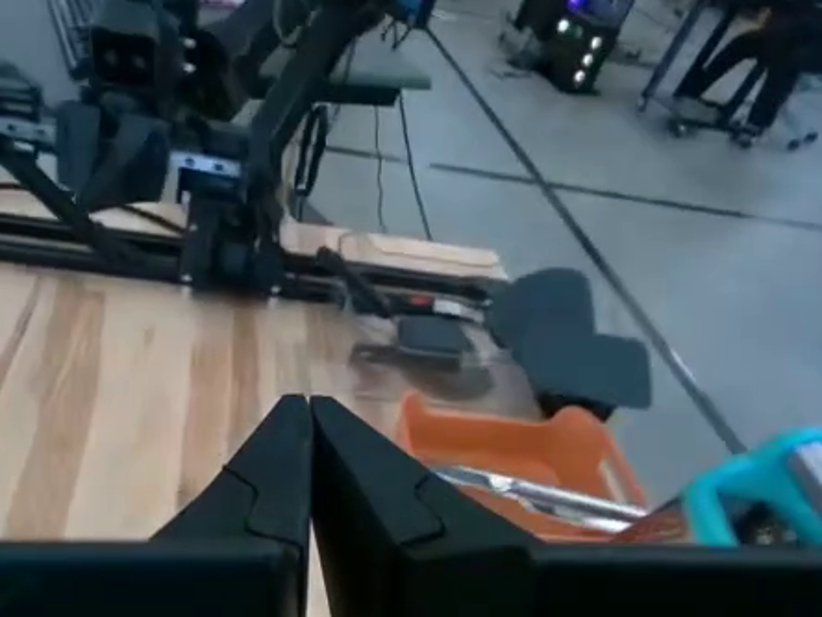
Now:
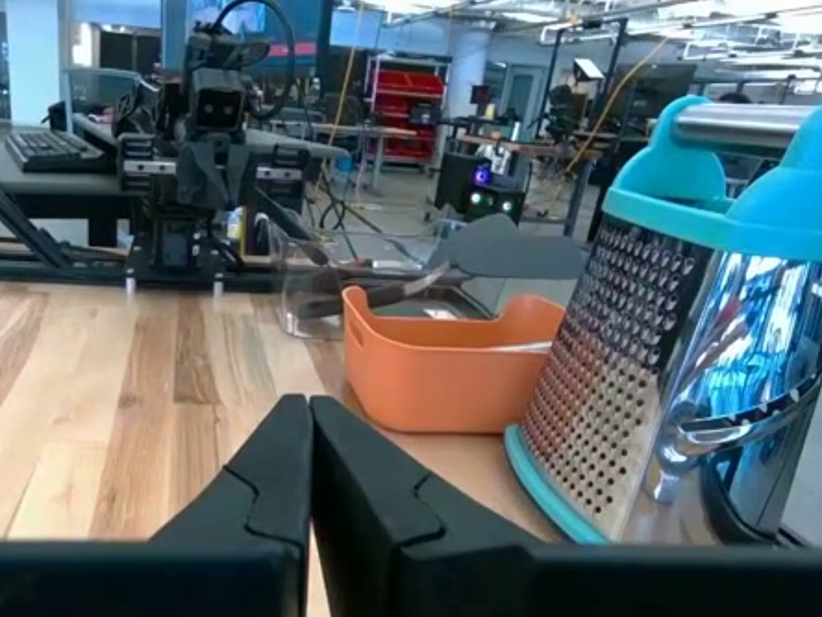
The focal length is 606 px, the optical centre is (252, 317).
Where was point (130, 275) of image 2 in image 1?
[186, 274]
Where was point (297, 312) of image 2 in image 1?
[349, 353]
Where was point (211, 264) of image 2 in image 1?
[268, 274]
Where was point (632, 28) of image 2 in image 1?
out of view
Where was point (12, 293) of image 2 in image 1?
[68, 294]
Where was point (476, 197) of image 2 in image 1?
[564, 24]
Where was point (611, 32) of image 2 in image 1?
out of view
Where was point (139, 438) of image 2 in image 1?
hidden
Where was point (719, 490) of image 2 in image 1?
out of view
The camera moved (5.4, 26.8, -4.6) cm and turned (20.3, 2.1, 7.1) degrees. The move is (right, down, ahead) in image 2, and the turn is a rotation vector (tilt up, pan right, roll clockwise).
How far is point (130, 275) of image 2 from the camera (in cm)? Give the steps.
In image 1: (186, 274)
Lens distortion: small
Without the rotation = (186, 274) rotated by (-20.3, -2.1, -7.1) degrees = (169, 504)
Disparity in y = 504 - 275 = 229 px
Pixels from centre = 504 - 317 = 187 px
Depth = (focal length * move down - pixels from centre * move ahead) / disparity = (606 * 26.8 - 187 * (-4.6)) / 229 = (16240.8 - (-860.2)) / 229 = 17101 / 229 = 74.7 cm
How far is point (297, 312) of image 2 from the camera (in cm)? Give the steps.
In image 1: (349, 353)
Lens distortion: small
Without the rotation = (349, 353) rotated by (-20.3, -2.1, -7.1) degrees = (352, 569)
Disparity in y = 569 - 312 = 257 px
Pixels from centre = 569 - 317 = 252 px
Depth = (focal length * move down - pixels from centre * move ahead) / disparity = (606 * 26.8 - 252 * (-4.6)) / 257 = (16240.8 - (-1159.2)) / 257 = 17400 / 257 = 67.7 cm
